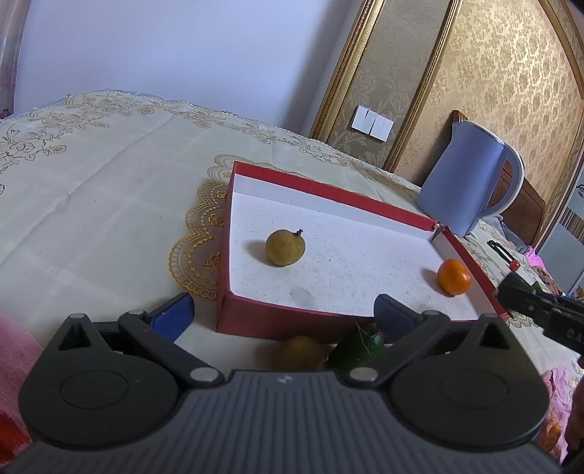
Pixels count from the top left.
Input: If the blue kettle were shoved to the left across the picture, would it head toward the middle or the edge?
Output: the middle
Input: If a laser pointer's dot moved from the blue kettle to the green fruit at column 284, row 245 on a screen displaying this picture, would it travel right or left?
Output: left
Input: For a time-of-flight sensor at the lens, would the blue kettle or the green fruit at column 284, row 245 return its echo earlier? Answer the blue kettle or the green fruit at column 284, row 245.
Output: the green fruit
